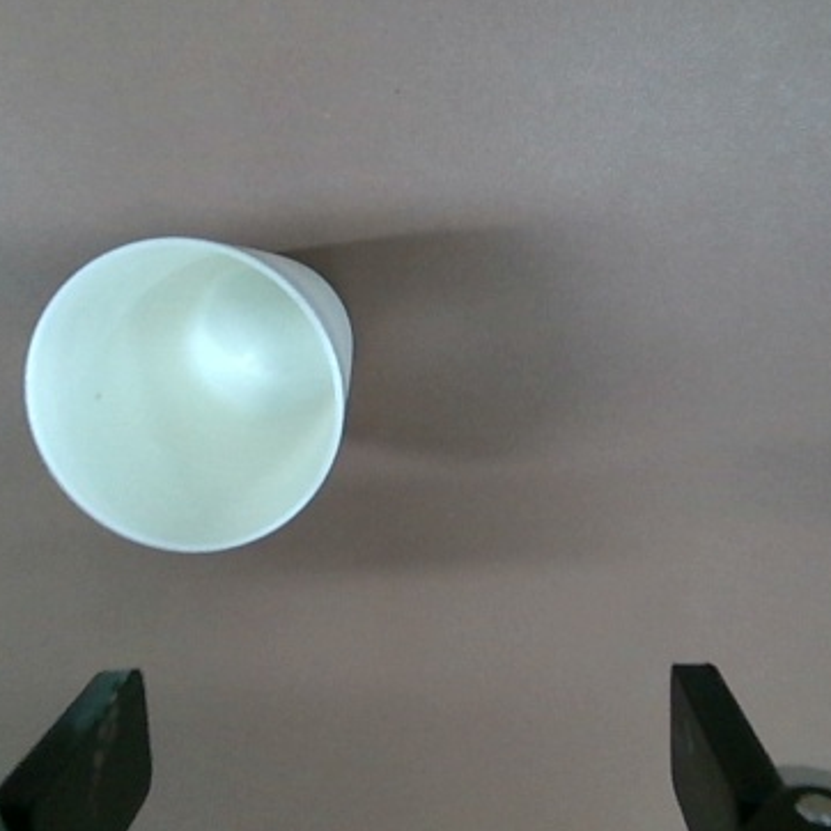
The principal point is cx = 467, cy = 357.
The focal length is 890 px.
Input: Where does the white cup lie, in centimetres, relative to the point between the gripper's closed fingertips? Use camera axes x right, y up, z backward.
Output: (-7.9, 5.9, -12.5)
